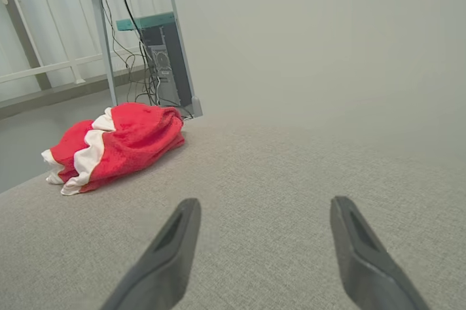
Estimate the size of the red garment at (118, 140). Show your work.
Real size ≈ 17.1 cm
Opposite edges: (52, 169), (180, 115)
Size in the image = √((180 − 52)² + (169 − 115)²) = 139 px
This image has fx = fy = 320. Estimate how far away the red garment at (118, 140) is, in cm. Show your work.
Distance from the camera = focal length × real size / size in the image = 320 × 17.1 / 139 = 39.4 cm
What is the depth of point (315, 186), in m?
0.33
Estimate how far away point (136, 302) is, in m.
0.07
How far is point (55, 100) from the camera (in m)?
2.59
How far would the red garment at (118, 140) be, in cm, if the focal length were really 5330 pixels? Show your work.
Distance from the camera = focal length × real size / size in the image = 5330 × 17.1 / 139 = 655.7 cm
